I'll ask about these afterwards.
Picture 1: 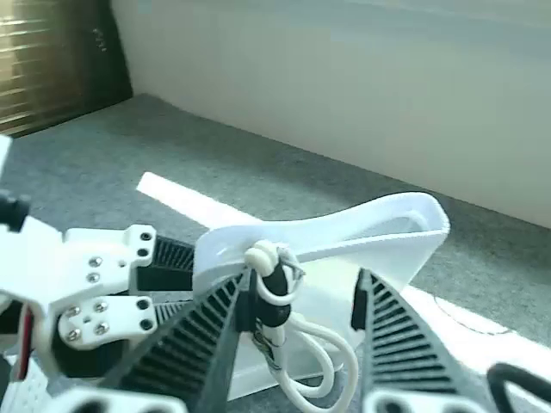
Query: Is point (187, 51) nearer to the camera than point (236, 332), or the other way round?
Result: Point (236, 332)
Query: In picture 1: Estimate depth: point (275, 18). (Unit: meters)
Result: About 0.564 m
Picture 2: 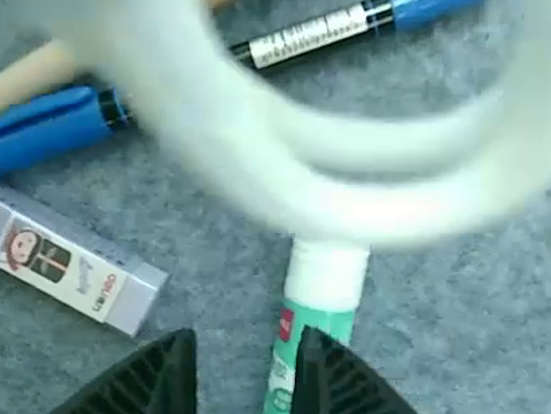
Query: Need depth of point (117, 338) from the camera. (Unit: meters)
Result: About 0.173 m
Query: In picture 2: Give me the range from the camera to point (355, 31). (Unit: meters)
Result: About 0.149 m
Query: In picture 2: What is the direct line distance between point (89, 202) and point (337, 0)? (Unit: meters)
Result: About 0.085 m
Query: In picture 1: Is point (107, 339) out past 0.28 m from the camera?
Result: No
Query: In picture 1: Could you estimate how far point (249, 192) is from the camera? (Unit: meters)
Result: About 0.545 m
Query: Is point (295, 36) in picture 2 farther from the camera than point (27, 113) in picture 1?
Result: No
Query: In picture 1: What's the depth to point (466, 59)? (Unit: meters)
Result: About 0.460 m
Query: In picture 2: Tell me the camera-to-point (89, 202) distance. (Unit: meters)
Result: About 0.167 m
